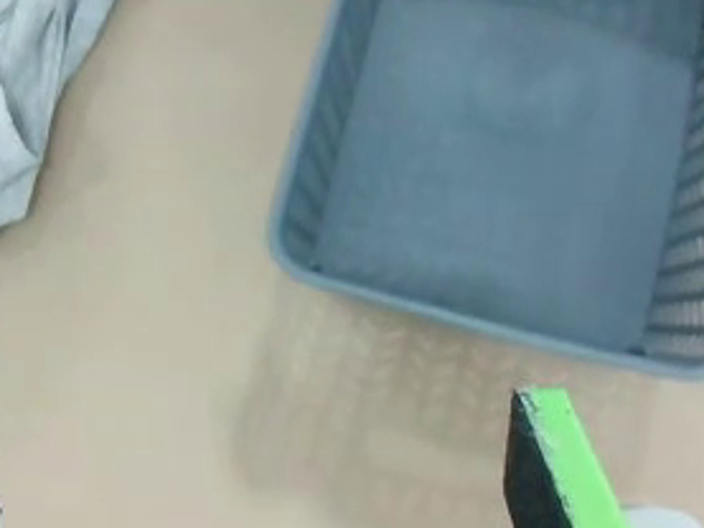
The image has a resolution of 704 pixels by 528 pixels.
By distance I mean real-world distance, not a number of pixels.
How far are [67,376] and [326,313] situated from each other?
159 millimetres

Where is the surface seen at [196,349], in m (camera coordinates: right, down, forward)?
(-0.089, 0.050, 0.531)

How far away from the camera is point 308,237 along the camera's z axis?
19.32 inches

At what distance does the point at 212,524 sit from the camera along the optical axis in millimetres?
521

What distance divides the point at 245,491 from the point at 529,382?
0.17m

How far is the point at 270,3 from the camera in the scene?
21.71 inches

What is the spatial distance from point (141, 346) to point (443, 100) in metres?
0.23

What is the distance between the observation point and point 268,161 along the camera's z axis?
54.1cm

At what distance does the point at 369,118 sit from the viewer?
0.54 metres

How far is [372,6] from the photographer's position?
1.720 feet

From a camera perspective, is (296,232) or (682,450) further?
(682,450)

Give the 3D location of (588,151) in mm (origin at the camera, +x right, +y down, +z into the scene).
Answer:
(141, -65, 533)

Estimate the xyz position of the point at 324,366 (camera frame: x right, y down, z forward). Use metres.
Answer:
(-0.016, 0.059, 0.528)

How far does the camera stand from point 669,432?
517mm

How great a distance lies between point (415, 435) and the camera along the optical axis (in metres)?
0.52

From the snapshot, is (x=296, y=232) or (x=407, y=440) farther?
(x=407, y=440)

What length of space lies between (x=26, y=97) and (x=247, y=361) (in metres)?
0.21

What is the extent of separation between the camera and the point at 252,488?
522 mm

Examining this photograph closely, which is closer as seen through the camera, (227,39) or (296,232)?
(296,232)

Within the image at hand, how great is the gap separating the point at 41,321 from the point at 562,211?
0.32 m

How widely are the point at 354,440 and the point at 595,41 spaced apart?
0.28 meters
